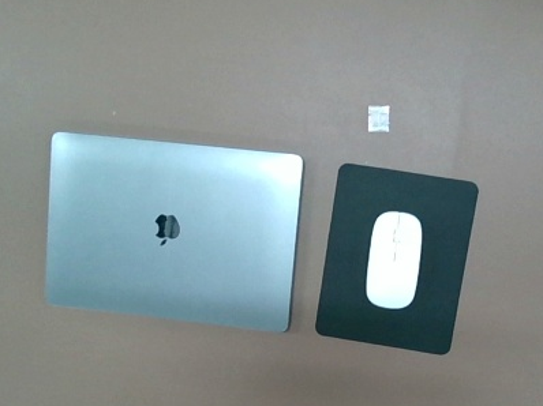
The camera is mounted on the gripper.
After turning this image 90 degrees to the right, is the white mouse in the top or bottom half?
bottom
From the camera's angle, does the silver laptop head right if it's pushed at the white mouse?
yes
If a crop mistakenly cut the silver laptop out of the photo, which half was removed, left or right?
left
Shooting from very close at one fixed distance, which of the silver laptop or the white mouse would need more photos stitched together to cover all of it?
the silver laptop
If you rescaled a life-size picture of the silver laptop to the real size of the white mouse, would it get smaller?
yes
